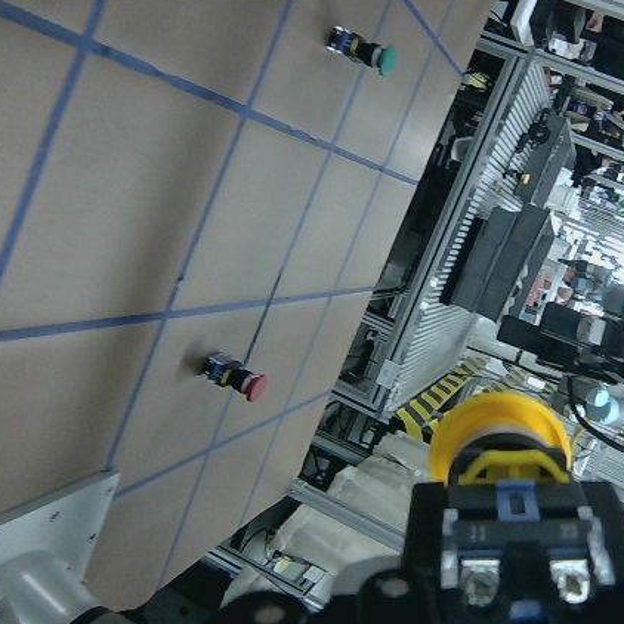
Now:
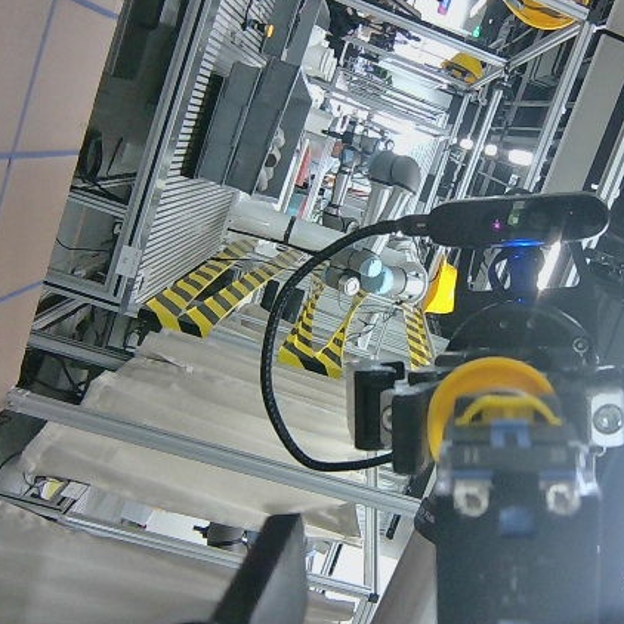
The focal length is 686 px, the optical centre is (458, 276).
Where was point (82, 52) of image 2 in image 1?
[389, 212]
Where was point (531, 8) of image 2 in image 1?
out of view
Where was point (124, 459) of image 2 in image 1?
[358, 551]
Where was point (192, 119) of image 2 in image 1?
[455, 255]
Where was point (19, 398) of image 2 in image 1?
[299, 487]
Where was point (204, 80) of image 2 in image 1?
[468, 223]
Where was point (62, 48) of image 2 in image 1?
[378, 210]
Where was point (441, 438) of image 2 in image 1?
moved
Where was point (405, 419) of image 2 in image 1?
moved
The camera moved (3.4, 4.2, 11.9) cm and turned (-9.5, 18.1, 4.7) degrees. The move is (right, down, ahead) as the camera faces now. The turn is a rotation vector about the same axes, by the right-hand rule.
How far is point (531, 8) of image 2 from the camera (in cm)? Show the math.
Match in image 1: out of view, so can't triangulate
Estimated depth ~ 184.4 cm
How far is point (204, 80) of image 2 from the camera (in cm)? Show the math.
Match in image 1: (468, 223)
Lens distortion: small
Without the rotation = (468, 223) rotated by (9.5, -18.1, -4.7) degrees = (232, 108)
Disparity in x = 232 - 204 = 28 px
Pixels from centre = 232 - 458 = -226 px
Depth = (focal length * move right - pixels from centre * move ahead) / disparity = (686 * 3.4 - (-226) * 11.9) / 28 = (2332.4 - (-2689.4)) / 28 = 5021.8 / 28 = 179.3 cm
